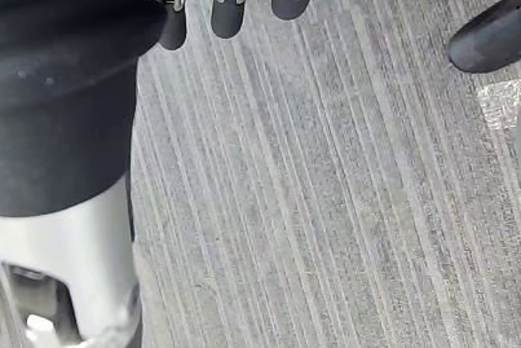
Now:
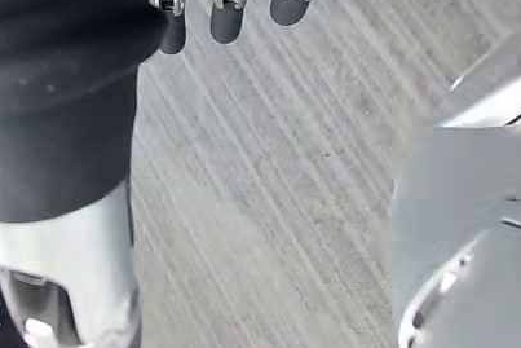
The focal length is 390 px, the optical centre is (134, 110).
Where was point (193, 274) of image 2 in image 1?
hidden
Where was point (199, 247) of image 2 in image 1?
hidden
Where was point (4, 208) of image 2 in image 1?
on the gripper
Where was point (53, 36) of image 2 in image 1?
on the gripper
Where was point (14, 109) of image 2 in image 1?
on the gripper
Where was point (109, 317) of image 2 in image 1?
on the gripper
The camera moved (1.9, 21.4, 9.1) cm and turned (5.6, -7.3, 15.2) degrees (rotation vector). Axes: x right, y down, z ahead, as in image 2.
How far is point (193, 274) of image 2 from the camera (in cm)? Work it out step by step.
In image 1: hidden, so can't triangulate
Depth: about 92.5 cm
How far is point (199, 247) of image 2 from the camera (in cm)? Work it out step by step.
In image 1: hidden, so can't triangulate
Depth: about 88.6 cm
